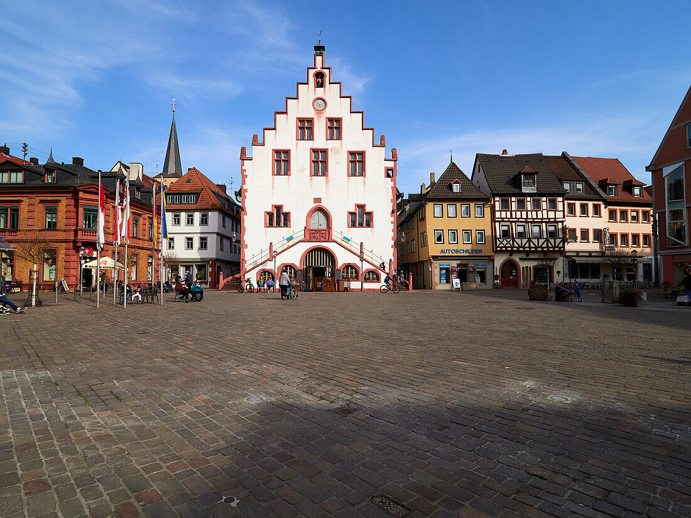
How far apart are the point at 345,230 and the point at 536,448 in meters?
36.1

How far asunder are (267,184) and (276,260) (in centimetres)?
733

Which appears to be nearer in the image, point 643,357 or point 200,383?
point 200,383

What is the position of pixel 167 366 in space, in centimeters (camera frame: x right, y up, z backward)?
(-273, -165, -645)

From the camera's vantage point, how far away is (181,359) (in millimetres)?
6953

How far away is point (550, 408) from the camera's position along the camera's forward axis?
4.50m

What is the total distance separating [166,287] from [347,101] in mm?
23757

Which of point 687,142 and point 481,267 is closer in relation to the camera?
point 687,142

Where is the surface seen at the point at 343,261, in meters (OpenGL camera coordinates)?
(-0.14, -0.23, -37.88)

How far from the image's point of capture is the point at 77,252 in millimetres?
34938

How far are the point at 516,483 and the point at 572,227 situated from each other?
4914 cm

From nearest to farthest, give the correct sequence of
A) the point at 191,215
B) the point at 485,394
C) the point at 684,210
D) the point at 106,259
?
the point at 485,394, the point at 106,259, the point at 684,210, the point at 191,215

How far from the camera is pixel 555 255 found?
145 ft

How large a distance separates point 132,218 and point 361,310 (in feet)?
108

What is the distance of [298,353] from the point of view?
24.5ft

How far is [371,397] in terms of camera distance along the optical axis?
4.91 meters

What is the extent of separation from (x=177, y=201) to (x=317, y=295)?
2907cm

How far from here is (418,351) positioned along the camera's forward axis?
25.0 ft

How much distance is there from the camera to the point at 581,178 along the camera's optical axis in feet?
157

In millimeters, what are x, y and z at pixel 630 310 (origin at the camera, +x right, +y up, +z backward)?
(11033, -1995, -16281)

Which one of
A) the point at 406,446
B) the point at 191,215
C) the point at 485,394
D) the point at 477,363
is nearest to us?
the point at 406,446

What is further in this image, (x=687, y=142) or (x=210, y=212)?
(x=210, y=212)

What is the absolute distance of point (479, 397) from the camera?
4887 millimetres
